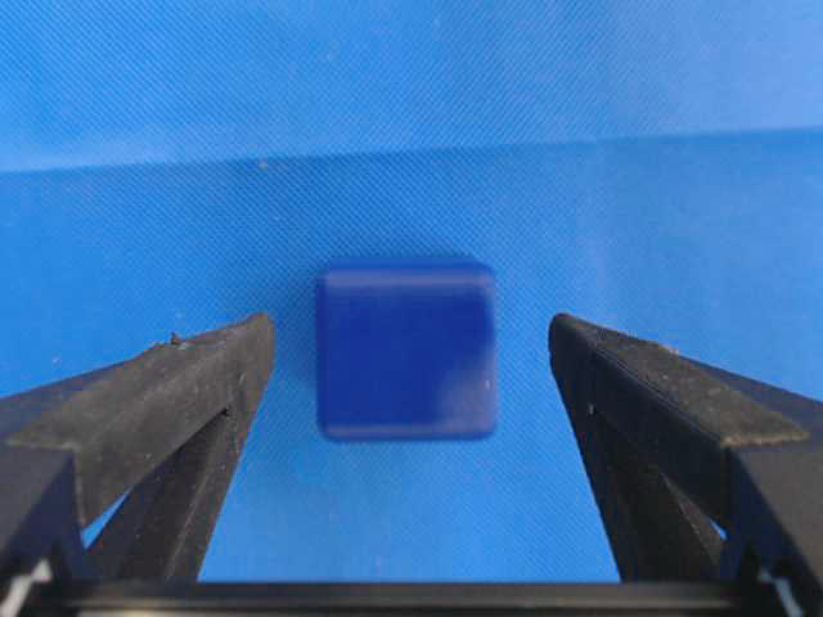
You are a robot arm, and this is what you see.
How wide is the blue block at pixel 408,351, for grasping purposes?
Answer:
Probably around 4.0 cm.
